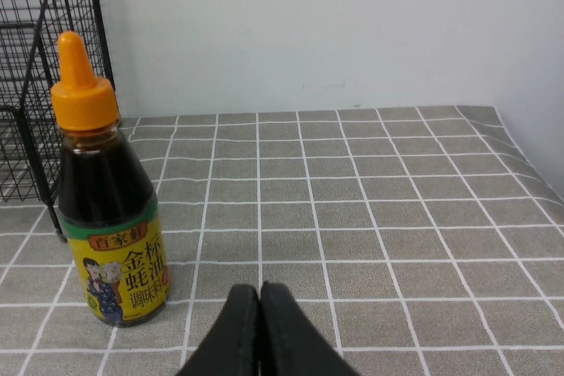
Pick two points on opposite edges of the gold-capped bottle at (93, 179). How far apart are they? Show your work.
True span ≈ 4.7 cm
Edge pixels: (59, 186), (143, 169)
Span in the image = √((143 - 59)² + (186 - 169)²) = 86 px
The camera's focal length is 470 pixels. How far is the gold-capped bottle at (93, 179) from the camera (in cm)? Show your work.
Depth = focal length × true span / span in the image = 470 × 4.7 / 86 = 25.7 cm
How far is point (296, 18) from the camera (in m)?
0.533
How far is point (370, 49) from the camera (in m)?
0.554
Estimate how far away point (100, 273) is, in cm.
28.7
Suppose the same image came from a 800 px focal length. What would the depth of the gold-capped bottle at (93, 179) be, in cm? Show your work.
Depth = focal length × true span / span in the image = 800 × 4.7 / 86 = 43.7 cm
